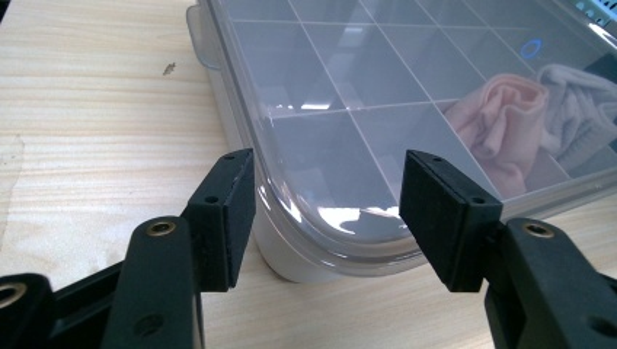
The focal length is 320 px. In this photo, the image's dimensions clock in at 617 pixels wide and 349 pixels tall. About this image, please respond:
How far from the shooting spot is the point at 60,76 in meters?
0.213

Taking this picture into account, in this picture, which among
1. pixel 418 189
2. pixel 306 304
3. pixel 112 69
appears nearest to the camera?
pixel 418 189

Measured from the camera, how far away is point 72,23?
0.243 meters

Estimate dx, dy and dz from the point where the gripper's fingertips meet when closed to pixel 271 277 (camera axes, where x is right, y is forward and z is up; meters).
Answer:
(-0.030, 0.059, -0.048)

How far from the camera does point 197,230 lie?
0.076 m

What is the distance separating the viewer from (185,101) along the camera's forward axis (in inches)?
8.92

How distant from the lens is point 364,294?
179 mm

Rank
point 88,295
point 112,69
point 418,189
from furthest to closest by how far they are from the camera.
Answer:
point 112,69, point 418,189, point 88,295

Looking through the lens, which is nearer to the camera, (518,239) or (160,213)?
(518,239)

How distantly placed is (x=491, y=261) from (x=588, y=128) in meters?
0.175

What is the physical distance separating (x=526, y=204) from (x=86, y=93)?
264 millimetres

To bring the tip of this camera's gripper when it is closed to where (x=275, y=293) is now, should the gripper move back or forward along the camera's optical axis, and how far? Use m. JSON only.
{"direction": "forward", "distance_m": 0.054}

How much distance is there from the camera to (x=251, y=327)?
0.155 m

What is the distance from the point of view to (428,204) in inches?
3.60

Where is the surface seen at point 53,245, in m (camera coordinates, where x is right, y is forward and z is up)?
(-0.127, 0.155, -0.035)

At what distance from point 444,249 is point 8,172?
218 mm

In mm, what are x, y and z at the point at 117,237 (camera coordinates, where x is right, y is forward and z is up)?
(-100, 165, -33)

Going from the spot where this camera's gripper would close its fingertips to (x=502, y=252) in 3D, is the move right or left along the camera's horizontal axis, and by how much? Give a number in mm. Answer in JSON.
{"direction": "right", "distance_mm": 36}

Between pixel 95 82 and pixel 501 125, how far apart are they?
0.868ft

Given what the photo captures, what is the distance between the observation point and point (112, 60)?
9.13 inches

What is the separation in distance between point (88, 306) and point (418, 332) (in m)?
0.164

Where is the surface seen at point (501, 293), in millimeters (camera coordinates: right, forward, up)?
(45, 72, -27)

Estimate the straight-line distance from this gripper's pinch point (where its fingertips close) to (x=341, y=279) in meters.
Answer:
0.086

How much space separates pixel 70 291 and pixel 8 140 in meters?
0.175

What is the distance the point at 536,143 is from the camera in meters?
0.182

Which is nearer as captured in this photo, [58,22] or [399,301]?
[399,301]

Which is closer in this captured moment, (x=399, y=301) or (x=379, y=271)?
(x=379, y=271)
